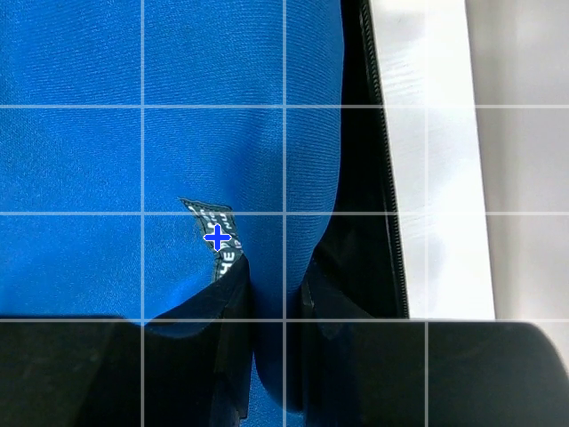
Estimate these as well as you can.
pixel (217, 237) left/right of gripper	Left
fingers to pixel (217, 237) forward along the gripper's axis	0.6 inches
